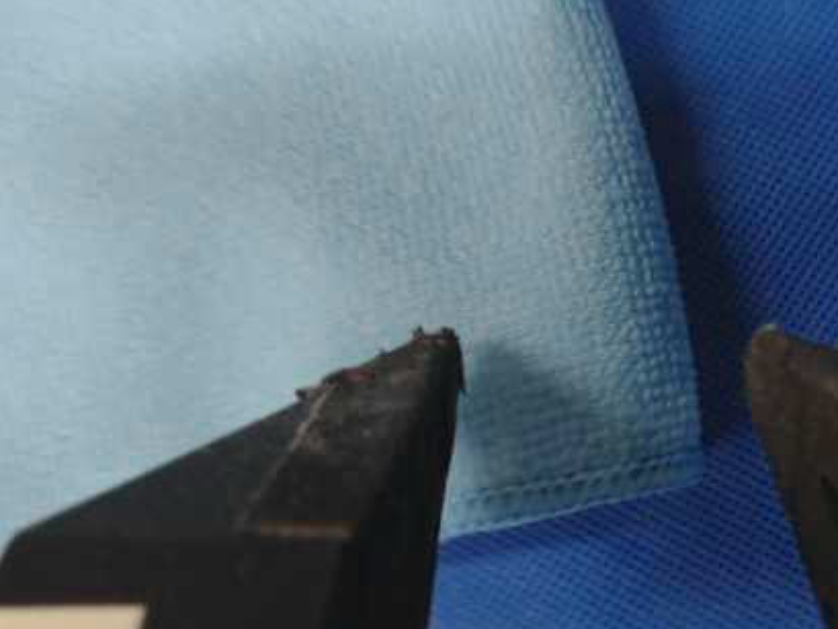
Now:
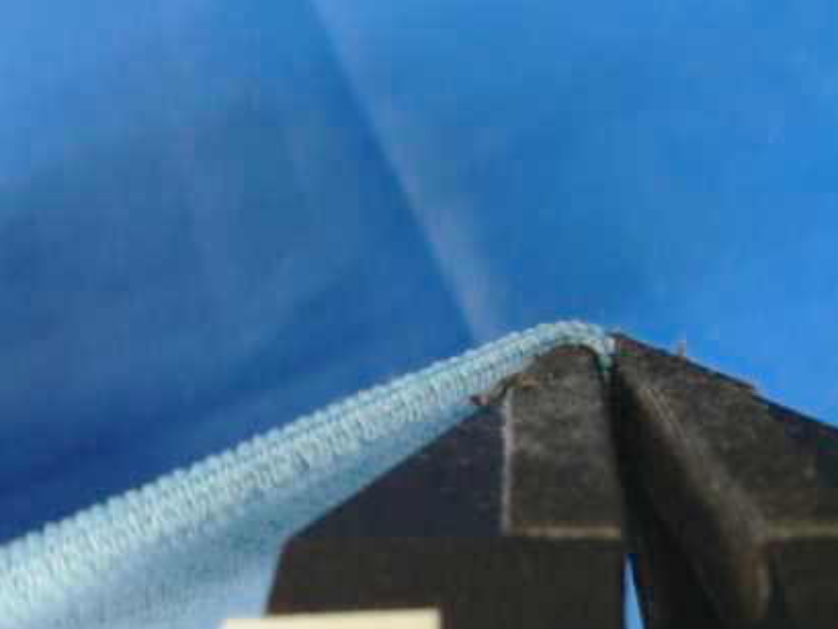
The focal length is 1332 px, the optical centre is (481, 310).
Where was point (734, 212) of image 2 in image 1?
out of view
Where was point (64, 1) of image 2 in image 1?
out of view
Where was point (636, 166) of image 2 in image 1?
out of view
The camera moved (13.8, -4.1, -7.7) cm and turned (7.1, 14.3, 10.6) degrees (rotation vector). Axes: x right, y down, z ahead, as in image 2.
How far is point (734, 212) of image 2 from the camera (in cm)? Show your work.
In image 1: out of view, so can't triangulate
Depth by eye ~ 30.3 cm
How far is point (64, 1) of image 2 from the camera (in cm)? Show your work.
In image 1: out of view, so can't triangulate
Depth by eye ~ 30.5 cm
